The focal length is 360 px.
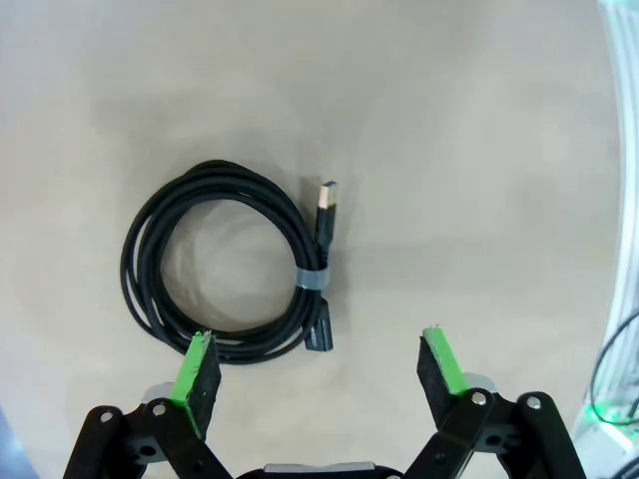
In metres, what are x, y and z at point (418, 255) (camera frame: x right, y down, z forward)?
(0.062, 0.006, 0.218)

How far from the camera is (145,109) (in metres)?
0.198

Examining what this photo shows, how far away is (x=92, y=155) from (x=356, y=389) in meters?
0.242

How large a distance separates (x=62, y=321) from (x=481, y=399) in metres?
0.285

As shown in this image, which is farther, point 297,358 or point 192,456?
point 297,358

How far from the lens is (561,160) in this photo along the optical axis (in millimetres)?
203

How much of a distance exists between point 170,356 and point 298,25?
0.234m

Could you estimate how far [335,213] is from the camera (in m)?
0.200

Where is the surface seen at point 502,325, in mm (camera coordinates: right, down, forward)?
(131, 56, 229)

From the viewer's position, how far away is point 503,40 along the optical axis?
0.186 m

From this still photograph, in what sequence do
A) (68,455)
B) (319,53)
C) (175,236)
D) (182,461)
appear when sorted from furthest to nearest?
1. (68,455)
2. (175,236)
3. (319,53)
4. (182,461)

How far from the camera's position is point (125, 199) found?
0.210 m

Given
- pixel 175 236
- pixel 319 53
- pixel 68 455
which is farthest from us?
pixel 68 455

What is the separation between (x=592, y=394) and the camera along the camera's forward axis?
0.414 meters

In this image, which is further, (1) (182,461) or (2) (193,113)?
(2) (193,113)

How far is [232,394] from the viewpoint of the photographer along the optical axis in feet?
0.792

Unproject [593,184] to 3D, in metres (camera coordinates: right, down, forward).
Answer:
(0.200, -0.045, 0.206)

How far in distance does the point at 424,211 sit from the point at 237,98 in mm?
131

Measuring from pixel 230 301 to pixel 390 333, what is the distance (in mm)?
106

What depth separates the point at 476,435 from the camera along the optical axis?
0.259ft

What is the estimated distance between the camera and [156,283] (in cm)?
20.7

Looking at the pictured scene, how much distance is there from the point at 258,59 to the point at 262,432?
0.259 meters

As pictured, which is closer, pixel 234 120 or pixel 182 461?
pixel 182 461
